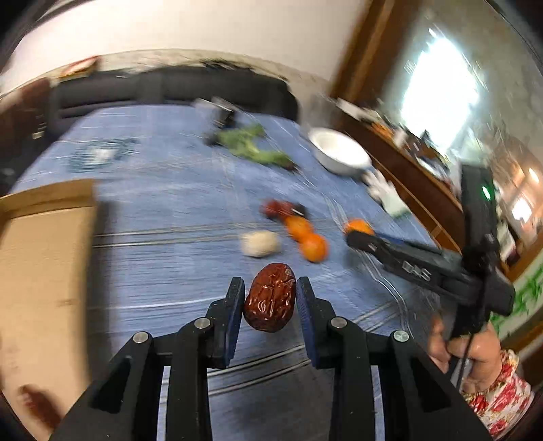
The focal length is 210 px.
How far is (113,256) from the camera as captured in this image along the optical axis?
0.166 meters

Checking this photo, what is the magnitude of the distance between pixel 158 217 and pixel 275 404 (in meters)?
0.226

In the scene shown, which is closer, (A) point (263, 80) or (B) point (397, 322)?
(B) point (397, 322)

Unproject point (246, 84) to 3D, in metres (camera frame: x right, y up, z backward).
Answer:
(-0.151, 0.899, -1.081)

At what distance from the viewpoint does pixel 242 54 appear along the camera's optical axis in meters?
1.068

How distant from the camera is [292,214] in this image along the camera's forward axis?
268 millimetres

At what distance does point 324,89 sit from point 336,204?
1.556m

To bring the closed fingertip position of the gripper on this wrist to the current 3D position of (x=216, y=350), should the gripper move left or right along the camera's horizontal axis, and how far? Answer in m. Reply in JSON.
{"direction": "left", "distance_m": 0.020}

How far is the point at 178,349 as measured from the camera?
0.191ft

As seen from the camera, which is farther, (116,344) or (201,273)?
(201,273)

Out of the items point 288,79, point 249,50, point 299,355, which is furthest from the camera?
point 288,79

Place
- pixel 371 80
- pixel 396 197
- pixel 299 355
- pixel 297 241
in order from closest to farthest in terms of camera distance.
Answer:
1. pixel 299 355
2. pixel 297 241
3. pixel 396 197
4. pixel 371 80

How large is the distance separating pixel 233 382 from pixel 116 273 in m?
0.143

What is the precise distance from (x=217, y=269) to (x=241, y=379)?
0.107 meters

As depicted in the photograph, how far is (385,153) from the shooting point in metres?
0.786

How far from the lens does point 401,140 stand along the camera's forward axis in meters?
0.742

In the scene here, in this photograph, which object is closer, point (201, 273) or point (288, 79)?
point (201, 273)

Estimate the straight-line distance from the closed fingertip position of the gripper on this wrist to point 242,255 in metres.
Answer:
0.096

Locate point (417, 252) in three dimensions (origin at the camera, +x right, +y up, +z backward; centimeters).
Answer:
(11.1, -1.8, -12.8)

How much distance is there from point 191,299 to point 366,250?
167 millimetres

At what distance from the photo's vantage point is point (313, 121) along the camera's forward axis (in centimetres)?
51.8

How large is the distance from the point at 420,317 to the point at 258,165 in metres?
0.352

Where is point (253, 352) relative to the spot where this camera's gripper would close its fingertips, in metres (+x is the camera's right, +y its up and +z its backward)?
(-0.014, -0.068, -0.019)

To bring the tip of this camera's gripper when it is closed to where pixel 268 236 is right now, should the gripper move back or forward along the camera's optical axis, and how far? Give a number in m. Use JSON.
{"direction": "forward", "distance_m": 0.093}

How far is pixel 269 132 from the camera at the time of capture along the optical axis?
52.3 centimetres

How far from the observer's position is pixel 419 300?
240 millimetres

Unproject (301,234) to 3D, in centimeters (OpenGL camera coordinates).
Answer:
(3.7, -0.8, -24.9)
